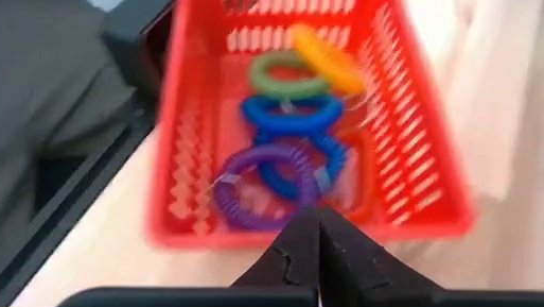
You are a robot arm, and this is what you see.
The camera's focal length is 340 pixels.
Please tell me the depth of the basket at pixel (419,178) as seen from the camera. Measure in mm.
148
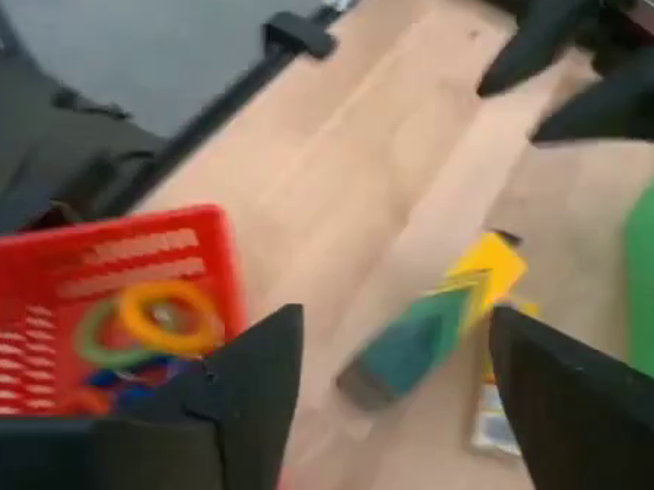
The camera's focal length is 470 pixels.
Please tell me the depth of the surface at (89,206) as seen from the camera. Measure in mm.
288
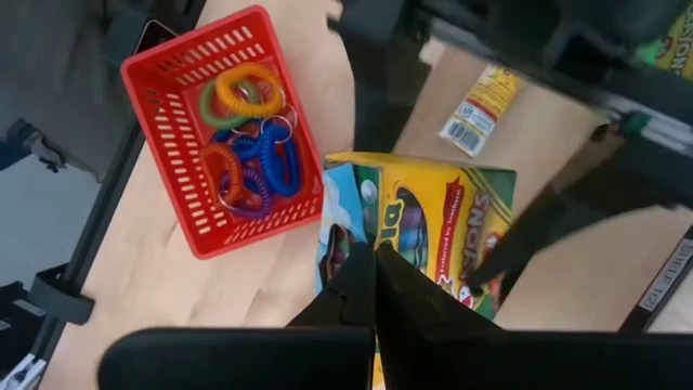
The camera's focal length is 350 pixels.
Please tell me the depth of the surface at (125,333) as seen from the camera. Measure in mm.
332
